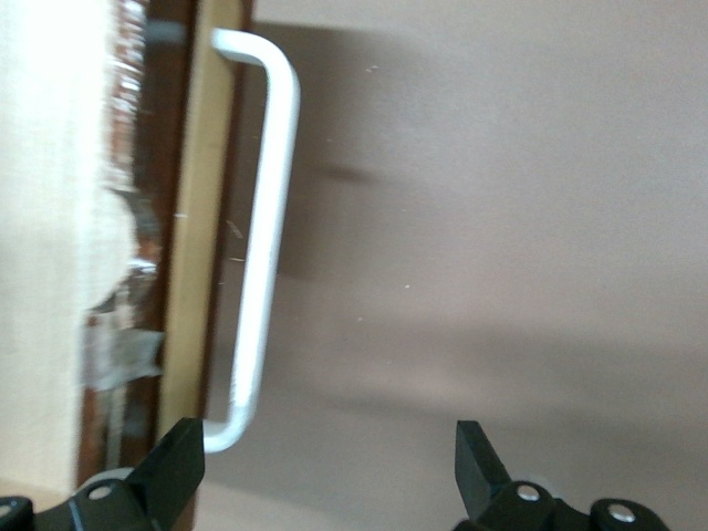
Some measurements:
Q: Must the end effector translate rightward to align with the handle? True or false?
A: False
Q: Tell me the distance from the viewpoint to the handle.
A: 15.2 cm
